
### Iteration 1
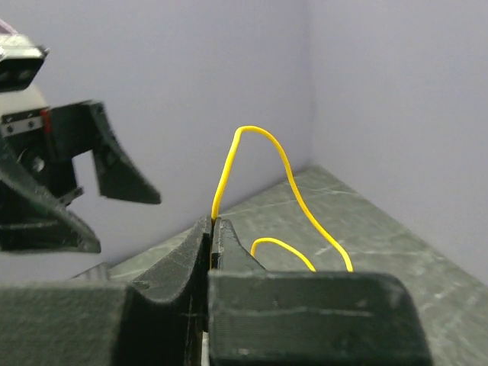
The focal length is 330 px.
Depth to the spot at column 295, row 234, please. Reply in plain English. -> The distance between the lens and the spot at column 295, row 234 is 87.5 cm.
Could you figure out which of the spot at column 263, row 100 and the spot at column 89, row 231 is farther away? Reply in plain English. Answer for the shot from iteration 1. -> Depth comparison of the spot at column 263, row 100 and the spot at column 89, row 231: the farther is the spot at column 263, row 100.

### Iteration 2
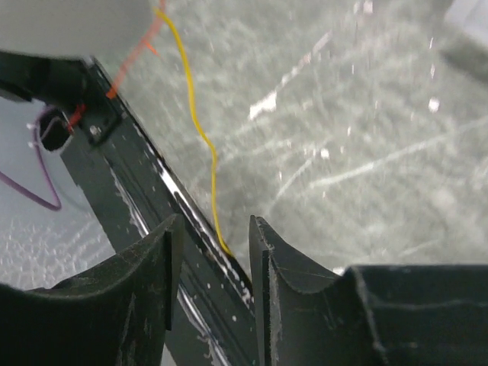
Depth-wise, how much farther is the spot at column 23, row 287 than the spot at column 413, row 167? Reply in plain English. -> The depth gap between the spot at column 413, row 167 and the farther spot at column 23, row 287 is 19.1 cm.
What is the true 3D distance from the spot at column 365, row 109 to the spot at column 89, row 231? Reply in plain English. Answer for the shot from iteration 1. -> The distance from the spot at column 365, row 109 to the spot at column 89, row 231 is 71.2 cm.
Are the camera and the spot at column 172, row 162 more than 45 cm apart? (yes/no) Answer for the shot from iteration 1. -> yes
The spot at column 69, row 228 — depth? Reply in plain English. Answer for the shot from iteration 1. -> Judging by eye, the spot at column 69, row 228 is 24.3 cm from the camera.
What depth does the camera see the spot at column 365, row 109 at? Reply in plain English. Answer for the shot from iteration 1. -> The spot at column 365, row 109 is at a depth of 79.4 cm.
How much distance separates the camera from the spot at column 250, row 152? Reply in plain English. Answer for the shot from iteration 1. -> The camera sees the spot at column 250, row 152 at a depth of 94.9 cm.
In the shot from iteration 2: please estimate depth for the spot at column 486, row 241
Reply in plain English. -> Seen from the camera, the spot at column 486, row 241 lies at a depth of 25.0 cm.
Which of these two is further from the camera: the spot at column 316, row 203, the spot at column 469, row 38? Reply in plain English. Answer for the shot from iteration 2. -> Comparing how far the spot at column 316, row 203 and the spot at column 469, row 38 are from the camera, the farther is the spot at column 316, row 203.
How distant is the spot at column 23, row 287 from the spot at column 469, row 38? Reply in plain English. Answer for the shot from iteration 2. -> The distance of the spot at column 469, row 38 from the spot at column 23, row 287 is about 59.5 cm.
